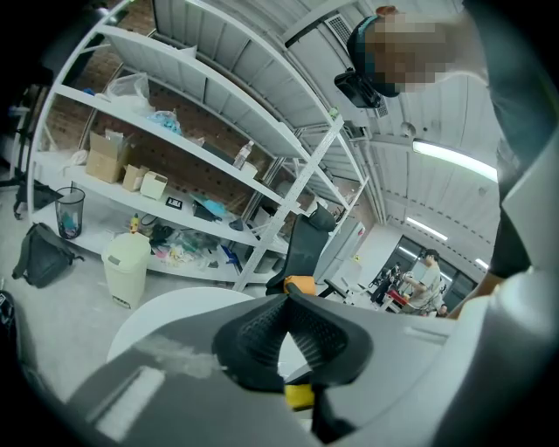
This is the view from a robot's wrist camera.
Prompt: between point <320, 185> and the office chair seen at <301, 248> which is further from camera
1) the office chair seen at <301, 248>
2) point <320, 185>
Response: 2

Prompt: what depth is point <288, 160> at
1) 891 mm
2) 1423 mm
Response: 2

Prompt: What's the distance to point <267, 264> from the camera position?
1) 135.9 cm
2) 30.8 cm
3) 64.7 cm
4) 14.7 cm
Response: 1

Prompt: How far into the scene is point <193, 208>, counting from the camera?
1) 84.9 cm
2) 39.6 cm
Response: 1

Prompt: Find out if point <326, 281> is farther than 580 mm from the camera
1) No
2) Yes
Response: 2

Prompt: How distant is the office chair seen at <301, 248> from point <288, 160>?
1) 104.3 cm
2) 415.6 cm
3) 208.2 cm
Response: 1

